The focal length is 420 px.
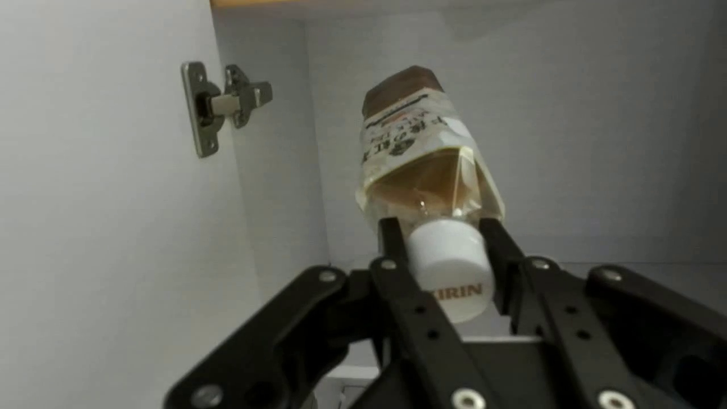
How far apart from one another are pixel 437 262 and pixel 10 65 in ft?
0.580

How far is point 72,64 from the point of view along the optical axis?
7.35 inches

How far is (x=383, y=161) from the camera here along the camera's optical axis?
0.611 feet

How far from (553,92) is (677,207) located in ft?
0.782

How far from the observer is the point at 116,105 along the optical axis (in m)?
0.212

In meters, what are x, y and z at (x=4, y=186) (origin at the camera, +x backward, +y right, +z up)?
(-0.158, -0.137, 0.007)

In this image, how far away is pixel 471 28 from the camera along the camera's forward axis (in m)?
0.517

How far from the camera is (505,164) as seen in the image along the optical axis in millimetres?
576

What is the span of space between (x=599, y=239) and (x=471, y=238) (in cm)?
54.0

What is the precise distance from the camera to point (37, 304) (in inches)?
6.80

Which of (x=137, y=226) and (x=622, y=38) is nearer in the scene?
(x=137, y=226)

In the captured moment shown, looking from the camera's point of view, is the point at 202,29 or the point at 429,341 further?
the point at 202,29

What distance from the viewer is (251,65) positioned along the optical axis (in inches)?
14.79

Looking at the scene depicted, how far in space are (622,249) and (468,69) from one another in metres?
0.343

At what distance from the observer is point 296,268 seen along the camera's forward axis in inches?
19.96

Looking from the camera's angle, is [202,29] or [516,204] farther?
[516,204]

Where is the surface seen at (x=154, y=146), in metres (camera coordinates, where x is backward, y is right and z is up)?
(-0.242, -0.123, 0.034)

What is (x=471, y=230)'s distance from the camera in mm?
155

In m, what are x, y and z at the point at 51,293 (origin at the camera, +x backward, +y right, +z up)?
(-0.179, -0.135, -0.038)

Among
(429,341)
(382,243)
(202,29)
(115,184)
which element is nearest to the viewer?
(429,341)

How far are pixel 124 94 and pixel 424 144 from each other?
15.9cm

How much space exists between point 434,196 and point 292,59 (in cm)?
37.7

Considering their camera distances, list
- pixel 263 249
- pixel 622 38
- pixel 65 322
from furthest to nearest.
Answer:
pixel 622 38, pixel 263 249, pixel 65 322
